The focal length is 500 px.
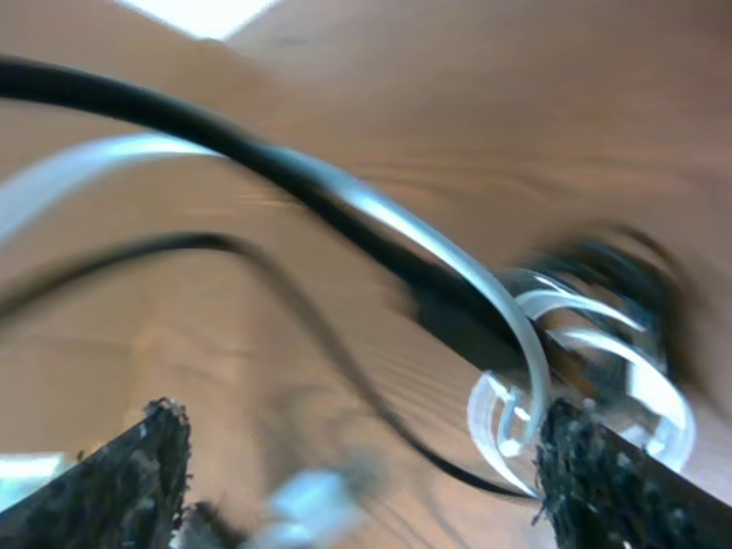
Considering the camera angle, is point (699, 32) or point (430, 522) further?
point (430, 522)

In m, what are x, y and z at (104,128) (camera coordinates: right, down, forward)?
(-0.462, -0.257, 0.854)

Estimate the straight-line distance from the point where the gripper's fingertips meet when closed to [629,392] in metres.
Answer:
0.234

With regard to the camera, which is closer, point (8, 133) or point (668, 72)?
point (668, 72)

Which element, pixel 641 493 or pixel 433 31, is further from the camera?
pixel 433 31

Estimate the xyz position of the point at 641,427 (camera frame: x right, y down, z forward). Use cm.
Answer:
(14.8, 8.3, 26.9)

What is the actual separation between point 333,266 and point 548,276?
0.239 meters

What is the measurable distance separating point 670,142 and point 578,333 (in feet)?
0.395

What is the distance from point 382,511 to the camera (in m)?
0.400

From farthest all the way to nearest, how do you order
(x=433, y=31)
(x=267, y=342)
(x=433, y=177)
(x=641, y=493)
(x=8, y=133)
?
1. (x=8, y=133)
2. (x=267, y=342)
3. (x=433, y=31)
4. (x=433, y=177)
5. (x=641, y=493)

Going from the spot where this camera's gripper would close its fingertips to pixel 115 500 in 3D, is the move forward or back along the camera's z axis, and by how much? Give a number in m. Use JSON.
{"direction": "back", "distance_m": 0.027}

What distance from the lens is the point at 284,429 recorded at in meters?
0.524

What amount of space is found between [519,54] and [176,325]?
663 millimetres

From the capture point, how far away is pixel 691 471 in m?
0.249

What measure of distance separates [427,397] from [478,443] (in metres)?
0.055

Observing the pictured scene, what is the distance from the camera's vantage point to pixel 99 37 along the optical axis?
834 mm

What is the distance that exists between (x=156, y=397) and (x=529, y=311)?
0.704m

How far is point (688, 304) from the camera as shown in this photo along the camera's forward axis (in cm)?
26.3

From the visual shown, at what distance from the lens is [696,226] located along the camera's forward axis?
0.266 meters

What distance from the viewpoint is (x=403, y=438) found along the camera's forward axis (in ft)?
1.300

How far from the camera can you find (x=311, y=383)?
0.500 metres

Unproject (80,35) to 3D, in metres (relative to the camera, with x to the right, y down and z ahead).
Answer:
(-0.484, -0.404, 0.814)

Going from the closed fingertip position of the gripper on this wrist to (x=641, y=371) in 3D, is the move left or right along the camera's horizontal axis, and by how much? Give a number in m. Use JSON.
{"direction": "right", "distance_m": 0.152}

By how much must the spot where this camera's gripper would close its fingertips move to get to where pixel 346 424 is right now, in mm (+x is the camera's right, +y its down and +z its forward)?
(-15, 102, 354)

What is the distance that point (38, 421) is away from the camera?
32.67 inches

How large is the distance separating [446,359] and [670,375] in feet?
0.500

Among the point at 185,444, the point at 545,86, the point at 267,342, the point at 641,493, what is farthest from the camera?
the point at 267,342
